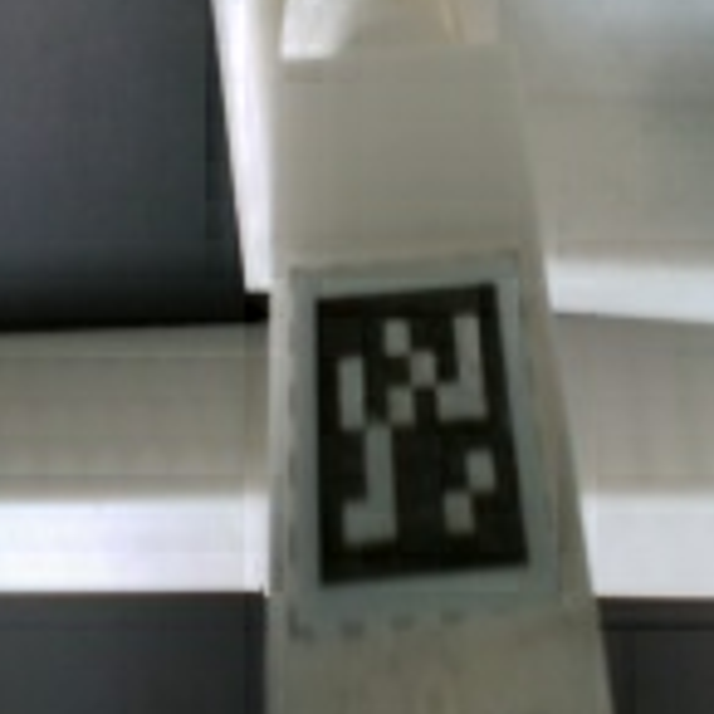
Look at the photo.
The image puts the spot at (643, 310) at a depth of 0.14 meters.
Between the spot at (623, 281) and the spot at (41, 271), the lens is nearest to the spot at (623, 281).
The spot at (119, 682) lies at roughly 0.27 meters from the camera.
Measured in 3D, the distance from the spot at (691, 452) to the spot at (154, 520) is 0.12 meters.
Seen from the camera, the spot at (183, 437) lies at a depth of 0.18 meters.
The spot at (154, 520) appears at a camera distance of 0.17 meters.
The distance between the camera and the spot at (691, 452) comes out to 0.16 meters.
